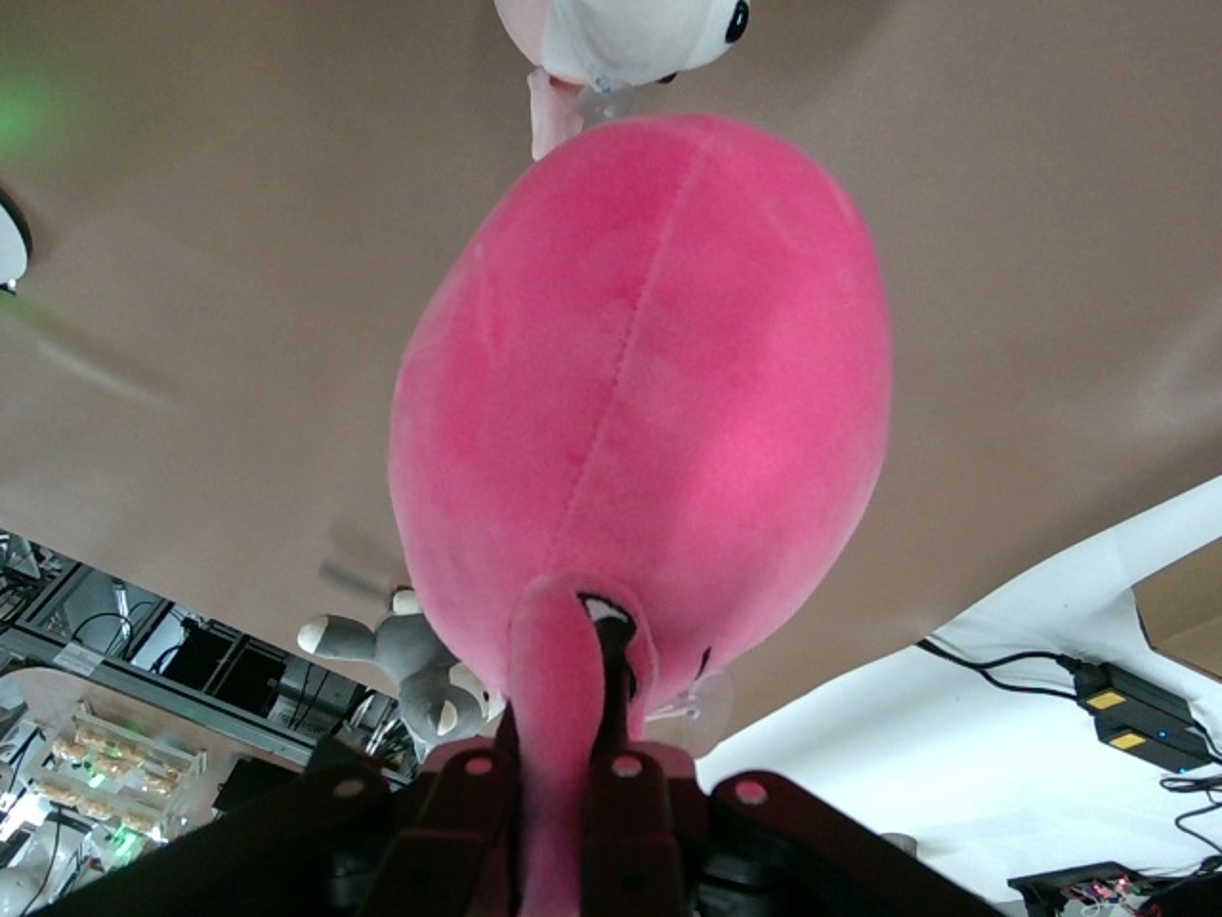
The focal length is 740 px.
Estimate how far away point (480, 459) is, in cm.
16.5
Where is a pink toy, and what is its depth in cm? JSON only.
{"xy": [642, 396], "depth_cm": 15.7}
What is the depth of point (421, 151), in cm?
50.6
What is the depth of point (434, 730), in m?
0.91
